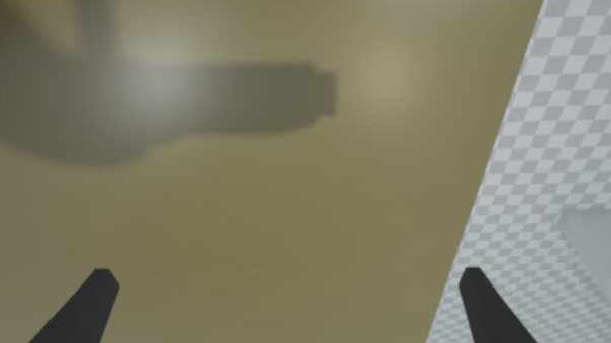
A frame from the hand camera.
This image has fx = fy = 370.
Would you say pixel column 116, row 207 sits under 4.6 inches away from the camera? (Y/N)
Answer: N
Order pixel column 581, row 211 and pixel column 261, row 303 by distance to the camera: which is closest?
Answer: Pixel column 261, row 303
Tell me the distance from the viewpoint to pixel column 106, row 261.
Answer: 13.2 inches
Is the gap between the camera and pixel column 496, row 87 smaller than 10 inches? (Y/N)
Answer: Y
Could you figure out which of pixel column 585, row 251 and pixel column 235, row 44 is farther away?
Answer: Pixel column 585, row 251
